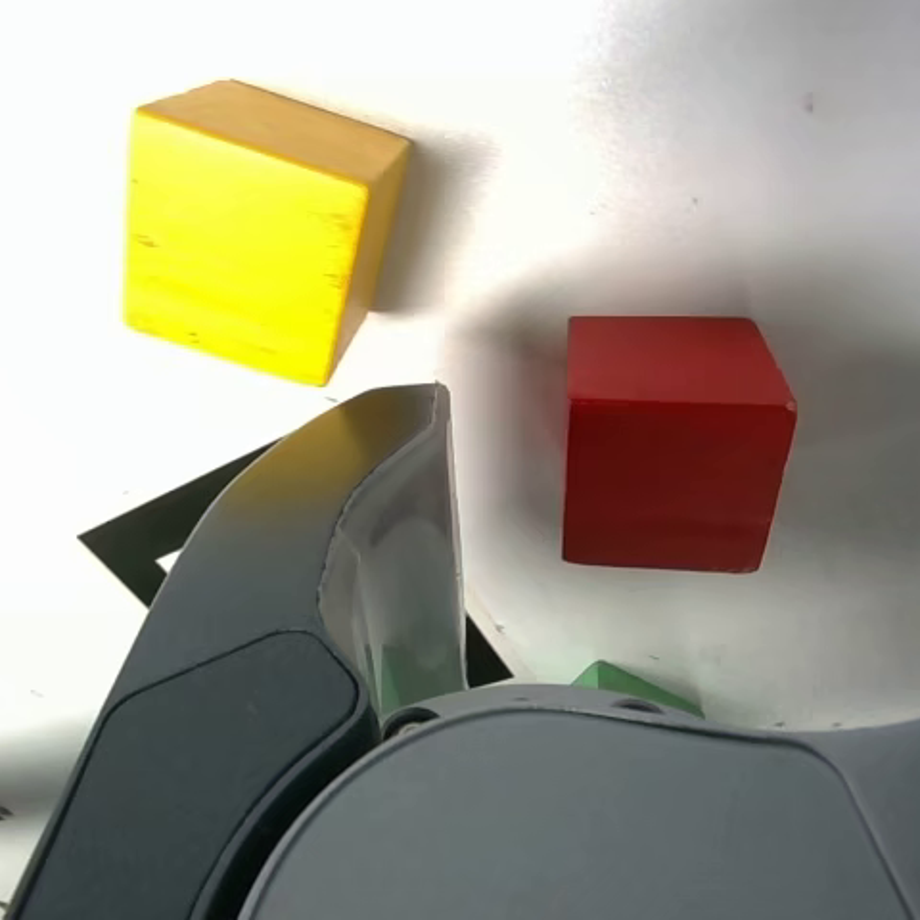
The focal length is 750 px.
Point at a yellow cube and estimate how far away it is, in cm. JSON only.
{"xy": [263, 192], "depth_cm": 12.3}
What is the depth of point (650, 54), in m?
0.14
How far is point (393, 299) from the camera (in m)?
0.17
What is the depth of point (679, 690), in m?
0.23
